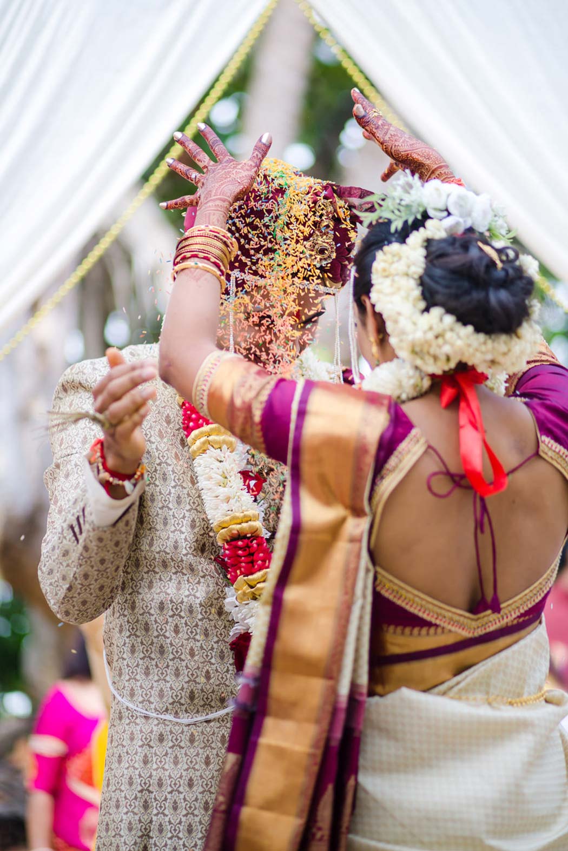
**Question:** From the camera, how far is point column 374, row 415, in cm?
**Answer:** ~142.4 centimeters.

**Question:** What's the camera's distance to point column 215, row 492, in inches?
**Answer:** ~68.5 inches.

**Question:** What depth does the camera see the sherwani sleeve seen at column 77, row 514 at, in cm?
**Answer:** ~159.4 centimeters.

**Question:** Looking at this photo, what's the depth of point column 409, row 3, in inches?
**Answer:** ~84.0 inches.

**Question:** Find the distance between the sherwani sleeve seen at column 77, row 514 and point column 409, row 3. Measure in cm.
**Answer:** ~112.1 centimeters.

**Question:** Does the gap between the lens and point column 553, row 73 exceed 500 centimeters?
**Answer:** No.

